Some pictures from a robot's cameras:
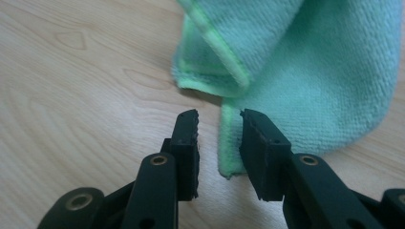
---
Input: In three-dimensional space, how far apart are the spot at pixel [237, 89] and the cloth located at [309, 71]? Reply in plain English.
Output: A straight line from the spot at pixel [237, 89] to the cloth located at [309, 71] would be 47 mm long.
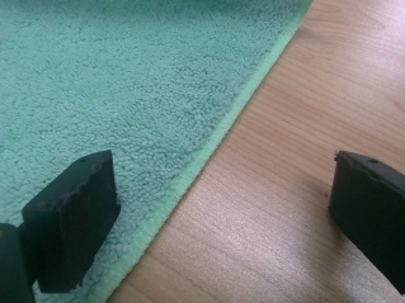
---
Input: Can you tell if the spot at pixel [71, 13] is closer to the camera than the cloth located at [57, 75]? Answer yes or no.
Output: no
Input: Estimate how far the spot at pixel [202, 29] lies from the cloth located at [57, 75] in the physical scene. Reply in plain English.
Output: Measured in 3D, the distance from the cloth located at [57, 75] to the spot at pixel [202, 29] is 73 mm.
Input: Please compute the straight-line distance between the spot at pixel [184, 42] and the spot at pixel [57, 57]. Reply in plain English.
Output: Straight-line distance, the spot at pixel [184, 42] to the spot at pixel [57, 57]: 62 mm.
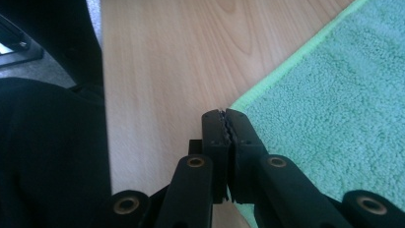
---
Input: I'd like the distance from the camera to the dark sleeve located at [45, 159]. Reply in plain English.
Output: In this image, the depth of the dark sleeve located at [45, 159] is roughly 149 mm.
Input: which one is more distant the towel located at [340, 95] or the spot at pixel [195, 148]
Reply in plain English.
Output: Of the towel located at [340, 95] and the spot at pixel [195, 148], the one sitting further away is the towel located at [340, 95].
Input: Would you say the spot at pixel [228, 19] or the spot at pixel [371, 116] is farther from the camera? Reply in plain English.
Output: Ranking the spot at pixel [228, 19] and the spot at pixel [371, 116] by depth, the farther comes out as the spot at pixel [228, 19].
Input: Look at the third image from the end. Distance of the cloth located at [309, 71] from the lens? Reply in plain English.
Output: In camera coordinates, the cloth located at [309, 71] has a depth of 121 mm.
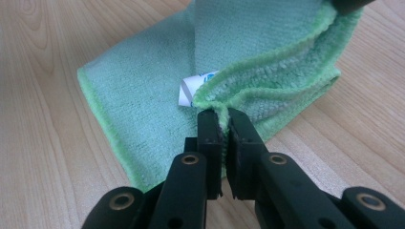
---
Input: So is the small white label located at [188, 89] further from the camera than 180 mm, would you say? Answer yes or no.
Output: no
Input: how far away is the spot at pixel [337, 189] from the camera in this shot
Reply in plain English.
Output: Relative to the camera, the spot at pixel [337, 189] sits at a depth of 97 mm.
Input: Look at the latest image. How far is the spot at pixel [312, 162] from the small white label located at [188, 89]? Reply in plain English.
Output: In the real scene, the spot at pixel [312, 162] and the small white label located at [188, 89] are separated by 74 mm, point to point.
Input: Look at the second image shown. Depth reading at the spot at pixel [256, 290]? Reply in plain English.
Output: The spot at pixel [256, 290] has a depth from the camera of 89 mm.
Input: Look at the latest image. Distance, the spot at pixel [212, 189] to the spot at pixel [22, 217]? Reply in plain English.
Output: The distance separating the spot at pixel [212, 189] and the spot at pixel [22, 217] is roughly 122 mm.
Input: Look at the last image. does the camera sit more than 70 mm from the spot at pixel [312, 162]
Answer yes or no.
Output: yes
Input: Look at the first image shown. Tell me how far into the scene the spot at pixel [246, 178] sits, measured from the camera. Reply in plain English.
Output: The spot at pixel [246, 178] has a depth from the camera of 106 mm.
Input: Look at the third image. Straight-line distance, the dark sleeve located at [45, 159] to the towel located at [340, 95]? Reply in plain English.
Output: The real-world distance between the dark sleeve located at [45, 159] and the towel located at [340, 95] is approximately 200 mm.
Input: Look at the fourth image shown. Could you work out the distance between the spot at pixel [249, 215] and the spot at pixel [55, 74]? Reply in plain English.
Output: The straight-line distance between the spot at pixel [249, 215] and the spot at pixel [55, 74] is 187 mm.
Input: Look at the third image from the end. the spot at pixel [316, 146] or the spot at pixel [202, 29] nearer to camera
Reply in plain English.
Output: Depth-wise, of the spot at pixel [316, 146] and the spot at pixel [202, 29], the nearer is the spot at pixel [316, 146].
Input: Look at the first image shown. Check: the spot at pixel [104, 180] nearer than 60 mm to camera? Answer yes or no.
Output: no
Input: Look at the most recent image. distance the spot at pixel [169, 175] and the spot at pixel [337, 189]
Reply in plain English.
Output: The actual distance between the spot at pixel [169, 175] and the spot at pixel [337, 189] is close to 83 mm.
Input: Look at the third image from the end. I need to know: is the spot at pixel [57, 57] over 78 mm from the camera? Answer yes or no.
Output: yes
